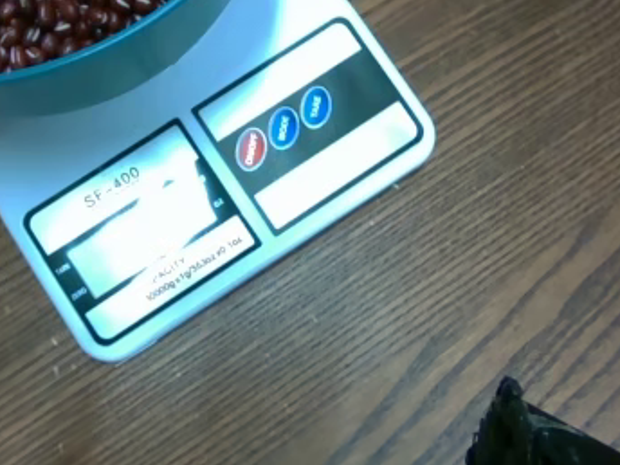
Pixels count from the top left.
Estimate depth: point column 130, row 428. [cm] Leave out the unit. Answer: 20.7
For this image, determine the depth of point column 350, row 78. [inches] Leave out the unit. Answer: 8.7
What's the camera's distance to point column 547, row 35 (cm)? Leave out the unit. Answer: 25.3
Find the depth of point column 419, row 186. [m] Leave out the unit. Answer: 0.236
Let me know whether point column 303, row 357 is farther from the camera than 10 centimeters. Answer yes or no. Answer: Yes
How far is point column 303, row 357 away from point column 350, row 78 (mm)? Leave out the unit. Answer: 104
